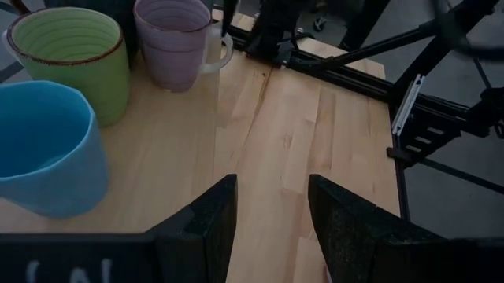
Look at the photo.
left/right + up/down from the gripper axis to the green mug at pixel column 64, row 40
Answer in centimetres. left 19.0, up 6.6
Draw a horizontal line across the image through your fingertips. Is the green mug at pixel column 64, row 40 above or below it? Above
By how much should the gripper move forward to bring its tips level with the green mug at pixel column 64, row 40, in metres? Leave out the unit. 0.160
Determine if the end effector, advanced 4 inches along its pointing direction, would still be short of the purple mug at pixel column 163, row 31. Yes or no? Yes
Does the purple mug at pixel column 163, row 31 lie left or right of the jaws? left
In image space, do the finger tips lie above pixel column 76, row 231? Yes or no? Yes
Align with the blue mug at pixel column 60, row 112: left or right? left
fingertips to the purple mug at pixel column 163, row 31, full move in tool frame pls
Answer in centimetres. left 10.6, up 7.5, forward 19.4
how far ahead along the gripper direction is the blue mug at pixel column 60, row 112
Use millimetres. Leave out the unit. 116
